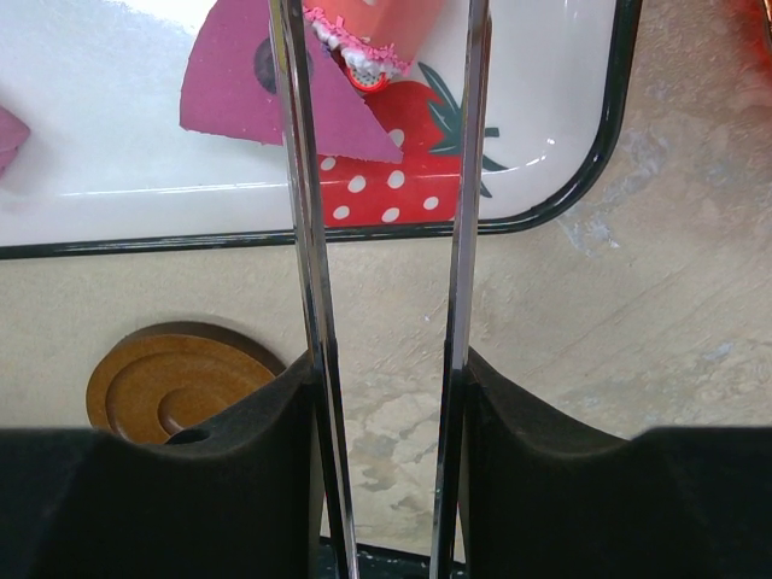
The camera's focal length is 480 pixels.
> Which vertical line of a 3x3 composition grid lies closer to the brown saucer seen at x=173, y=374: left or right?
Left
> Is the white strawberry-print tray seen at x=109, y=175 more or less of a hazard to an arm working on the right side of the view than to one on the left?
Less
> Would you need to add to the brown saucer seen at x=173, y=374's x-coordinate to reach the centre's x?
Yes
